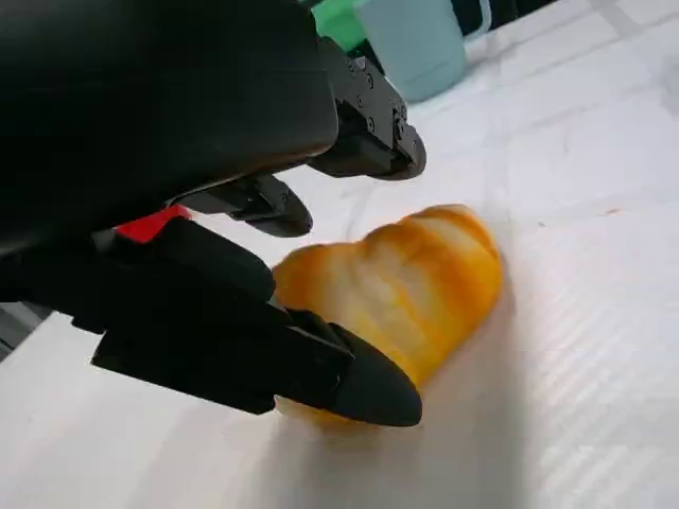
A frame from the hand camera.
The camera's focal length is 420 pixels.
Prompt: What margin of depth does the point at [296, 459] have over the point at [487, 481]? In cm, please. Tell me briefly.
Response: Depth difference is 4.1 centimetres.

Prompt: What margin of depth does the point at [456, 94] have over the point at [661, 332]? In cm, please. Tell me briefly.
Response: Depth difference is 25.2 centimetres.

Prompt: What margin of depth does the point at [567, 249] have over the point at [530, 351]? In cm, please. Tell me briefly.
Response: Depth difference is 2.6 centimetres.

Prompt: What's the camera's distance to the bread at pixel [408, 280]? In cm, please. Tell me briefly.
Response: The depth is 13.9 centimetres.

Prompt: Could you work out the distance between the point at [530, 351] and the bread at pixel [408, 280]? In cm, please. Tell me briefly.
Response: Close to 4.6 centimetres.

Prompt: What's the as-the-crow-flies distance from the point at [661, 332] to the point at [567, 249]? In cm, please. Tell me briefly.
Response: That's roughly 5.0 centimetres.

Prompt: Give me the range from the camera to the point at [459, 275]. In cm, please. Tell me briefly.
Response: Looks like 14.2 centimetres.

